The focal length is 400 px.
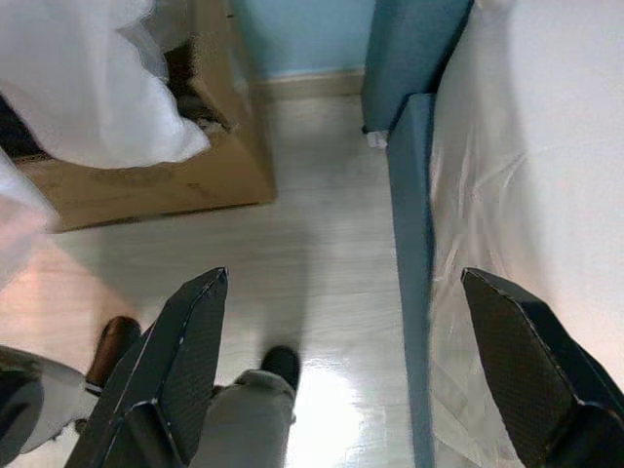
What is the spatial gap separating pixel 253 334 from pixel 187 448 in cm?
59.9

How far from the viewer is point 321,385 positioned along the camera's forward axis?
0.638 m

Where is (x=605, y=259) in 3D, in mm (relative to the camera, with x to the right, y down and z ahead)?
(194, 20, 259)

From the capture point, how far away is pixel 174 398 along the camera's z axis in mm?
71

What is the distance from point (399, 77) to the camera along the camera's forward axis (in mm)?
499

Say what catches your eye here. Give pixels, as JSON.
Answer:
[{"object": "cardboard box", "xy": [210, 156]}]

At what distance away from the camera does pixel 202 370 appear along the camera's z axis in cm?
8.4

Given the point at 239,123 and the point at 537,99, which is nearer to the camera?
the point at 537,99

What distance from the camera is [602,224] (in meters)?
0.266

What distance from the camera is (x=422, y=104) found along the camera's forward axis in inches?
20.18

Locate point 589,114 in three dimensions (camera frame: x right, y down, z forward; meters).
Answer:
(0.206, -0.086, 0.292)

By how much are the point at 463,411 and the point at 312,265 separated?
1.146 feet

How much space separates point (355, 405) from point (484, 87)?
1.650 ft

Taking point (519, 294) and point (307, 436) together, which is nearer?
point (519, 294)

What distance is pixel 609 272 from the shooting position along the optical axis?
257 millimetres

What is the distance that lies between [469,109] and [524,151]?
9.0 cm

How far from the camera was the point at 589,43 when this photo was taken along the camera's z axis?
0.309m

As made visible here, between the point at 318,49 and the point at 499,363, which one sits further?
the point at 318,49
